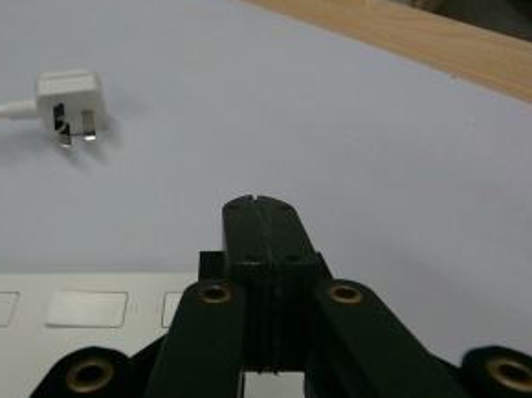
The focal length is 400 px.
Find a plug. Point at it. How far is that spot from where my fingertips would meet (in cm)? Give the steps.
Where the fingertips would meet: at (250, 234), depth ≈ 11.2 cm
Plug: at (70, 96), depth ≈ 21.4 cm
Ahead = object depth - fingertip depth = 21.4 - 11.2 = 10.2 cm
Right of the fingertips ≈ -8.9 cm
Down from the fingertips ≈ -6.7 cm
Distance = √(ahead² + right² + down²) = √(10.2² + (-8.9)² + (-6.7)²) = 15.1 cm
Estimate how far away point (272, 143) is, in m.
0.22
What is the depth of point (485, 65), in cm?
27.7
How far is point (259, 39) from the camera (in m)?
0.28
